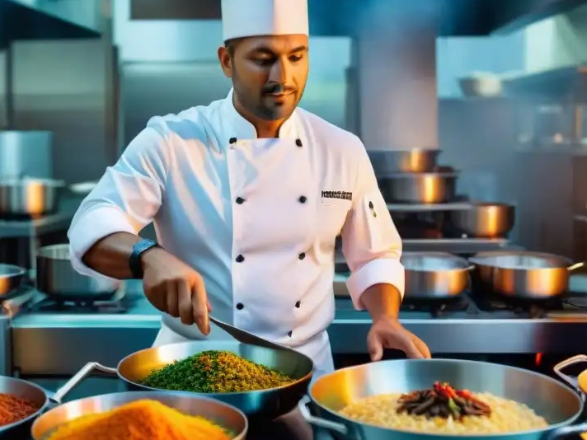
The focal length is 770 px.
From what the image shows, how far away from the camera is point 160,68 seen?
15.0ft

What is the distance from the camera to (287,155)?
2.04 metres

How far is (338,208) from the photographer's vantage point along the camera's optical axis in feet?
6.78

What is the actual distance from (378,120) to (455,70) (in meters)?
1.09

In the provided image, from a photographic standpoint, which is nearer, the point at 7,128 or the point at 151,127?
the point at 151,127

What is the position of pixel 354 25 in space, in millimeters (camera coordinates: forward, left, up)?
(4231, -335, 1077)

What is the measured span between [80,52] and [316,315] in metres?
3.22

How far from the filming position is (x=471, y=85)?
497 cm

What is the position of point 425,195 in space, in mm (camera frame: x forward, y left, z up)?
(3590, -610, 113)

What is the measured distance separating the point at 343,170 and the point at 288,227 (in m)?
0.23

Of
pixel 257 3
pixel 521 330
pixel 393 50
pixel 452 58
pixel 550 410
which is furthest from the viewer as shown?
pixel 452 58

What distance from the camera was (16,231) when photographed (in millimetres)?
3967

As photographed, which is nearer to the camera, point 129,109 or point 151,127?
point 151,127

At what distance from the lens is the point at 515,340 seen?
2781 millimetres

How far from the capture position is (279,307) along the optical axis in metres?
2.00

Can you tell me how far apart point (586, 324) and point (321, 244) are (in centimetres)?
121

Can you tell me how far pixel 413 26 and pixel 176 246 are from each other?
243cm

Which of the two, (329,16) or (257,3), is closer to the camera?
(257,3)

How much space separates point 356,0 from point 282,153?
6.91 feet

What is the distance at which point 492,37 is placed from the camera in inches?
196

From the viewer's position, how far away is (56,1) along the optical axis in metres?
3.95

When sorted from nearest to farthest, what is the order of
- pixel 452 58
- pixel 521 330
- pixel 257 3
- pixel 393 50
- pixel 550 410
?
pixel 550 410
pixel 257 3
pixel 521 330
pixel 393 50
pixel 452 58

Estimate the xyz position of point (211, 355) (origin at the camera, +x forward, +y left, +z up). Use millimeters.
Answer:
(1424, 151, -248)
